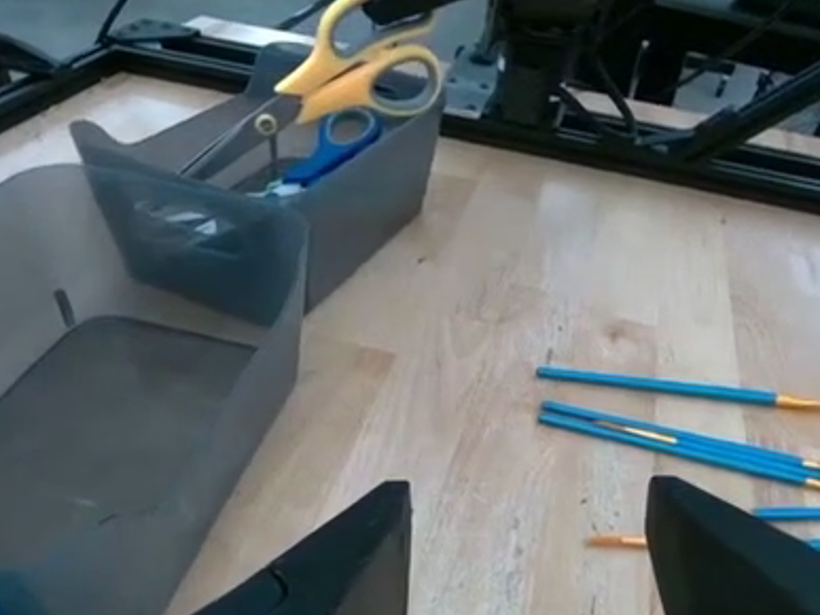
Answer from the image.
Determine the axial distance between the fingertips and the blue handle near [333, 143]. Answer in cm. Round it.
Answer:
Approx. 35 centimeters
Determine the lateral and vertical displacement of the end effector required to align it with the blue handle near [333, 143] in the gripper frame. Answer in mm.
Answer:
Left: 91 millimeters, then up: 48 millimeters
